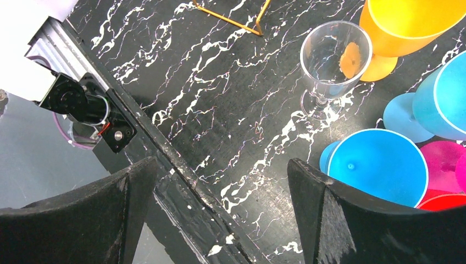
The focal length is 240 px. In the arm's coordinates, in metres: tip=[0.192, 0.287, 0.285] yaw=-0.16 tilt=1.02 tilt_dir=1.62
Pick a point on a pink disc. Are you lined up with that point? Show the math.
Pink disc: at (442, 152)
Where the gripper would land if lowered vertically: (279, 161)
Error right in the picture ≈ 0.230 m
Error up in the picture ≈ 0.011 m
Picture right, in the arm's axes = (cos(yaw), sin(yaw)) = (cos(-0.16), sin(-0.16)) = (0.987, -0.159)
Picture up, in the arm's axes = (-sin(yaw), cos(yaw)) = (0.159, 0.987)
Move = error right × picture right + error up × picture up = 0.230 × (0.987, -0.159) + 0.011 × (0.159, 0.987) = (0.229, -0.026) m
Goal = tip + move = (0.192, 0.287) + (0.229, -0.026) = (0.421, 0.261) m
Distance to move = √(0.229² + (-0.026)²) = 0.230 m
Lined up (within 0.02 m)? 0.230 ≥ 0.02, so no
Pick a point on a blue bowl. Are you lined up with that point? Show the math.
Blue bowl: at (376, 159)
Where the gripper would land if lowered vertically: (279, 161)
Error right in the picture ≈ 0.127 m
Error up in the picture ≈ 0.001 m
Picture right, in the arm's axes = (cos(yaw), sin(yaw)) = (cos(-0.16), sin(-0.16)) = (0.987, -0.159)
Picture up, in the arm's axes = (-sin(yaw), cos(yaw)) = (0.159, 0.987)
Move = error right × picture right + error up × picture up = 0.127 × (0.987, -0.159) + 0.001 × (0.159, 0.987) = (0.126, -0.019) m
Goal = tip + move = (0.192, 0.287) + (0.126, -0.019) = (0.318, 0.268) m
Distance to move = √(0.126² + (-0.019)²) = 0.127 m
Lined up (within 0.02 m)? 0.127 ≥ 0.02, so no
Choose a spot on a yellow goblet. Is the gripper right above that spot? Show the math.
Yellow goblet: at (401, 23)
Where the gripper would land if lowered vertically: (279, 161)
Error right in the picture ≈ 0.166 m
Error up in the picture ≈ 0.166 m
Picture right, in the arm's axes = (cos(yaw), sin(yaw)) = (cos(-0.16), sin(-0.16)) = (0.987, -0.159)
Picture up, in the arm's axes = (-sin(yaw), cos(yaw)) = (0.159, 0.987)
Move = error right × picture right + error up × picture up = 0.166 × (0.987, -0.159) + 0.166 × (0.159, 0.987) = (0.190, 0.137) m
Goal = tip + move = (0.192, 0.287) + (0.190, 0.137) = (0.382, 0.424) m
Distance to move = √(0.190² + 0.137²) = 0.234 m
Lined up (within 0.02 m)? 0.234 ≥ 0.02, so no
